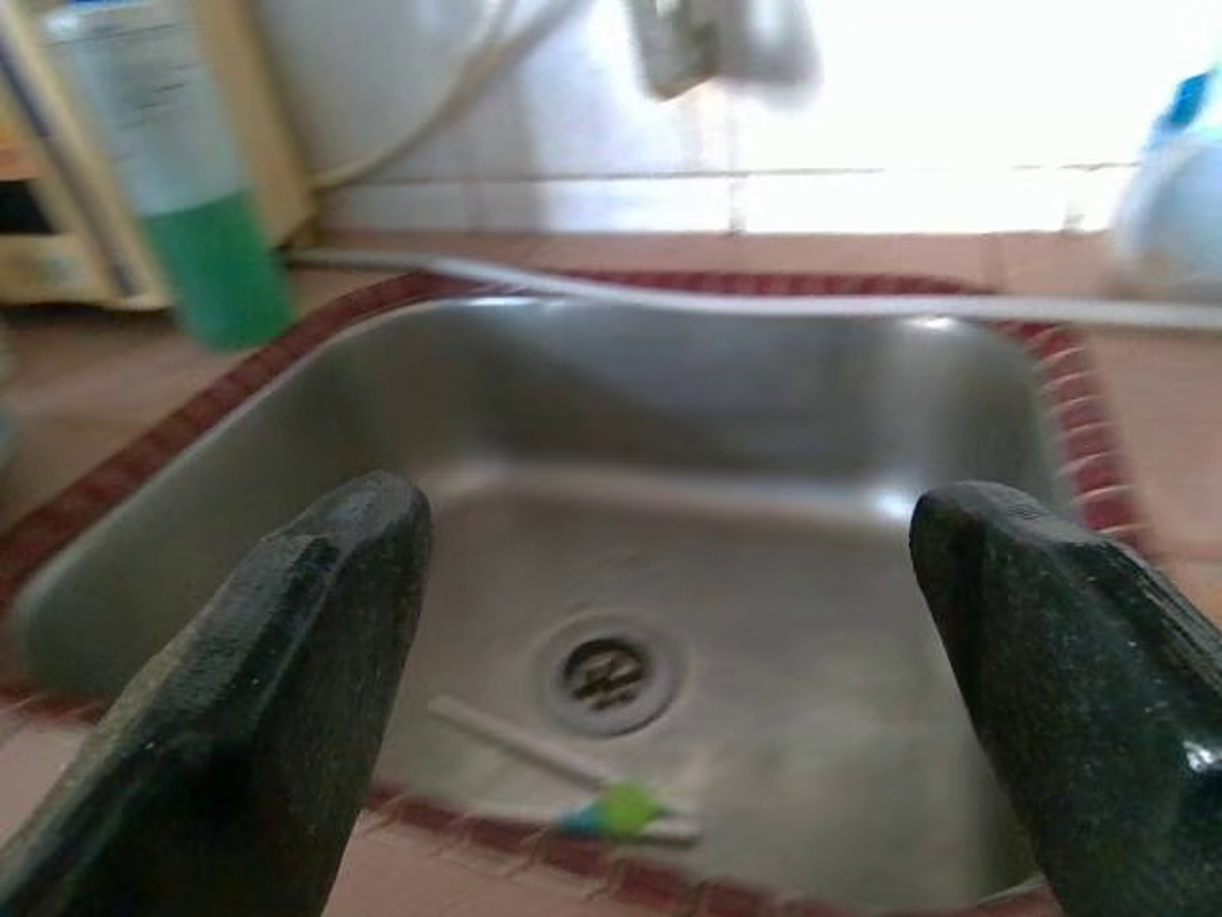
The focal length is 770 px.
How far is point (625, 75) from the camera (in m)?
0.45
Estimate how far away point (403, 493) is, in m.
0.09
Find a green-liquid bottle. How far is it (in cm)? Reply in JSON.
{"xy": [134, 58], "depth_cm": 35.2}
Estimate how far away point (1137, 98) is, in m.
0.39
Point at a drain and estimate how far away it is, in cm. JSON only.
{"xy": [608, 667], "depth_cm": 41.9}
